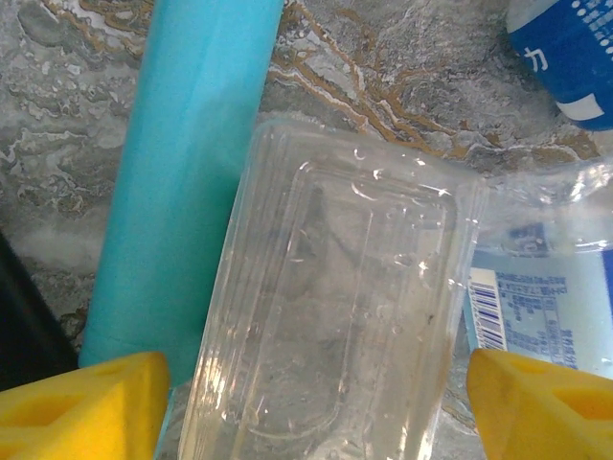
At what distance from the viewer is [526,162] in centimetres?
14.6

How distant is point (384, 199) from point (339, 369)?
0.120ft

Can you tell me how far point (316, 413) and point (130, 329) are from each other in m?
0.051

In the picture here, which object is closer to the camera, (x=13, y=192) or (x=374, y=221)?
(x=374, y=221)

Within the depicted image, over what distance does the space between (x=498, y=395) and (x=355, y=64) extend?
0.112m

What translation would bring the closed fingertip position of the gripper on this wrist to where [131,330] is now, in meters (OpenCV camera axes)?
(-0.047, -0.010, 0.001)

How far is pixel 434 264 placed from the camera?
0.260 ft

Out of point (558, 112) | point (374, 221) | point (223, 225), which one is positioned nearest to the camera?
point (374, 221)

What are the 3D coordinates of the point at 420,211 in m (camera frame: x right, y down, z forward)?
(0.023, -0.004, 0.078)

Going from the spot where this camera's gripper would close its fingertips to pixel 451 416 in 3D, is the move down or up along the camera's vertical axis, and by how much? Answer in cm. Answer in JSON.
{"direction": "down", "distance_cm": 3.6}

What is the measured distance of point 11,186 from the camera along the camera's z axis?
0.117 meters

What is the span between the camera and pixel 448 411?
0.142 m

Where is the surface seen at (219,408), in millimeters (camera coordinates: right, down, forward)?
(-19, 38, 79)

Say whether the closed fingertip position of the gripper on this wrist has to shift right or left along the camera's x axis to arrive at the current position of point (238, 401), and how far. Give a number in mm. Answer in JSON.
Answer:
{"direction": "left", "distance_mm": 17}

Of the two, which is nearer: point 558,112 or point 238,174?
point 238,174

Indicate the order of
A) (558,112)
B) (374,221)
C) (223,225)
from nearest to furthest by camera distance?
1. (374,221)
2. (223,225)
3. (558,112)

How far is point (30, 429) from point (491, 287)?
0.364 feet

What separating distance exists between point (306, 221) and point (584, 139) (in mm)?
136

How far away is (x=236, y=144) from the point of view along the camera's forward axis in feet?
0.334

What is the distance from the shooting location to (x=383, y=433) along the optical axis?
3.13 inches

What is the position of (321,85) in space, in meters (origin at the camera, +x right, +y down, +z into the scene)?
(0.004, -0.051, 0.132)

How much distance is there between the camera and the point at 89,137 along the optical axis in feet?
0.396

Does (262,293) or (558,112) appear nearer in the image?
(262,293)

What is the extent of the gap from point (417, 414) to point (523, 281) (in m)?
0.045

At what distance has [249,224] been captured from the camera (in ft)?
0.269

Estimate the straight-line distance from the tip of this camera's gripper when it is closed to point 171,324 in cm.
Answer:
3.9

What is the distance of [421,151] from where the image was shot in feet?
0.455
